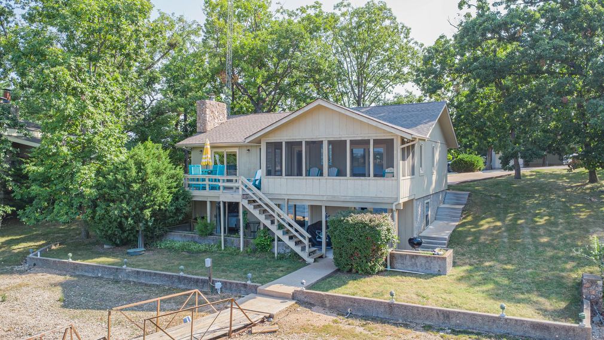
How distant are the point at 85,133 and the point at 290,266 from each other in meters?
11.0

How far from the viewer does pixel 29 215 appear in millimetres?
17188

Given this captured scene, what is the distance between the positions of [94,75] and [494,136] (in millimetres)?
22068

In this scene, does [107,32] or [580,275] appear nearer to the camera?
[580,275]

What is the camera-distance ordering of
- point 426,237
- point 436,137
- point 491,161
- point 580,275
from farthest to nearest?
point 491,161, point 436,137, point 426,237, point 580,275

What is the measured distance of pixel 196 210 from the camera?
66.5 ft

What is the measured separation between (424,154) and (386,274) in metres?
6.56

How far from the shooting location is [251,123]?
69.9ft

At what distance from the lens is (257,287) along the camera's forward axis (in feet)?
38.2

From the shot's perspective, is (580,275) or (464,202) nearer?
(580,275)

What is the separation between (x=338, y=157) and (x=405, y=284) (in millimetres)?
5316

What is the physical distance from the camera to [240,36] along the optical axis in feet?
110

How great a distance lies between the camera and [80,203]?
55.8ft

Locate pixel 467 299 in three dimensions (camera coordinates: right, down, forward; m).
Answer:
(4.18, 3.27, 10.21)

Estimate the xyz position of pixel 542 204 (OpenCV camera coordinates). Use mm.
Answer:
(11891, 1703, 20016)

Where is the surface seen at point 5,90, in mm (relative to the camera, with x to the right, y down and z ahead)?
(-14996, -4040, 20453)

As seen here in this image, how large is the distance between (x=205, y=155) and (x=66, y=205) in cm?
609

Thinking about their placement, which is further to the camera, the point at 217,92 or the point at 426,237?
the point at 217,92

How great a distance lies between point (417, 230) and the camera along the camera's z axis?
15.7 meters

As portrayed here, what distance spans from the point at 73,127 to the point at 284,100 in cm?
2098

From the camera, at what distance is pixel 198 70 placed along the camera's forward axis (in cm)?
2888

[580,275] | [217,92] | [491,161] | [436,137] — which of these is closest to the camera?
[580,275]

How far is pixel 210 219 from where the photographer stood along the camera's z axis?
18922 mm
